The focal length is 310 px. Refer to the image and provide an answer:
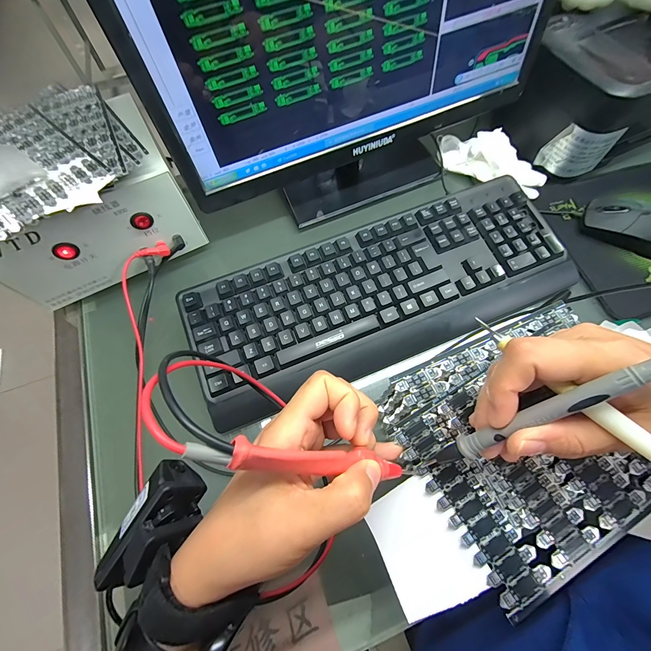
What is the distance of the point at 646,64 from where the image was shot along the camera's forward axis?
34.8 cm

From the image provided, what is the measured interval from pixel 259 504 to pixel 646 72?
565mm

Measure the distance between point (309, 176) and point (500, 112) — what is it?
30.8cm

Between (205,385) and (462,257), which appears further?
(462,257)

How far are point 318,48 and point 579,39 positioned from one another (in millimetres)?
329

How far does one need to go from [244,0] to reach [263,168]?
0.134 metres

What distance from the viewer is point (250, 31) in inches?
10.36

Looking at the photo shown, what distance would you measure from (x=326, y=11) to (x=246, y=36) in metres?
0.074

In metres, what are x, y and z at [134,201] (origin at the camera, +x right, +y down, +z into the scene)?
(-0.198, -0.128, 0.324)

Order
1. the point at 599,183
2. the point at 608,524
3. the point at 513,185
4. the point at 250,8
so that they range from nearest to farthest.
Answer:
the point at 608,524 → the point at 250,8 → the point at 513,185 → the point at 599,183

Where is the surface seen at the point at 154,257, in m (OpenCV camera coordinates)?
(-0.207, -0.082, 0.377)

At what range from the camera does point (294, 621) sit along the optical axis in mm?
263

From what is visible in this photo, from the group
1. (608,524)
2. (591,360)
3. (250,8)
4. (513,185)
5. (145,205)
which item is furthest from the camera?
(513,185)

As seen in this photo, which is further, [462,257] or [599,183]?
[599,183]

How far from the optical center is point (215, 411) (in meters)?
0.315

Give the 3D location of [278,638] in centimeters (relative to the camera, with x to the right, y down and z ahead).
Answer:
(-3.8, 25.9, 25.8)

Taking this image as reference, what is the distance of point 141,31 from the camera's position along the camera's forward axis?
239mm

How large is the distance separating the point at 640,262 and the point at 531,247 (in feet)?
0.508

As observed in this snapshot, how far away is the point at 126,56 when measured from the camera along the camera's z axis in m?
0.245

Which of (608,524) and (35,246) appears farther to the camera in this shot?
(35,246)

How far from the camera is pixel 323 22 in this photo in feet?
0.909

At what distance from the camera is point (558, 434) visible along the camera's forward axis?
15.4 centimetres

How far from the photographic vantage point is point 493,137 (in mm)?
440
